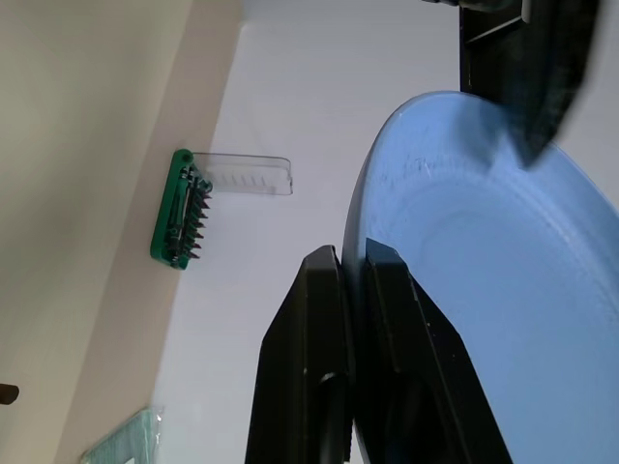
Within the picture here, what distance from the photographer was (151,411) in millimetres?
528

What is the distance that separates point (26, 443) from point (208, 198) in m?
0.39

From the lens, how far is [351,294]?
0.08 metres

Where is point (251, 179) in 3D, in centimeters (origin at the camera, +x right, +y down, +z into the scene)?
(-8.4, -8.2, 61.0)

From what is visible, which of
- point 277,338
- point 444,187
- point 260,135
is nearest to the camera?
point 277,338

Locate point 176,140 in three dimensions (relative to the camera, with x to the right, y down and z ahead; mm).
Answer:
(-177, -124, 524)

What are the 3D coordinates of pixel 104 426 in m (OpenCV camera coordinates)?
(-0.226, 0.222, 0.425)

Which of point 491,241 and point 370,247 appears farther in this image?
point 491,241

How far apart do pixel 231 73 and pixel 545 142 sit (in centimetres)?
66.4

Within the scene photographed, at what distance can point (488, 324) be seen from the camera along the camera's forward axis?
140 mm

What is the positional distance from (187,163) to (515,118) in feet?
1.46

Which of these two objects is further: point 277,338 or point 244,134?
point 244,134

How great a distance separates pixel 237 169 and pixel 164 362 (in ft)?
1.03

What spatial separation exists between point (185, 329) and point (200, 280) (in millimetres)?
76

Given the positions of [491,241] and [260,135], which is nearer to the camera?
[491,241]

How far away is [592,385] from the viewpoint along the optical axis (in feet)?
0.50

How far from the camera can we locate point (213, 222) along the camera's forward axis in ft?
2.06

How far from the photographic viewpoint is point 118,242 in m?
0.41

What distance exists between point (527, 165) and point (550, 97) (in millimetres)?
39

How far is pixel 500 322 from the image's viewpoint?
14.4 centimetres

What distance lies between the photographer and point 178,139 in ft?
1.74

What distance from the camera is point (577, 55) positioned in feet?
0.40

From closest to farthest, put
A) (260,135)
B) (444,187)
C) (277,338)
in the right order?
(277,338) < (444,187) < (260,135)
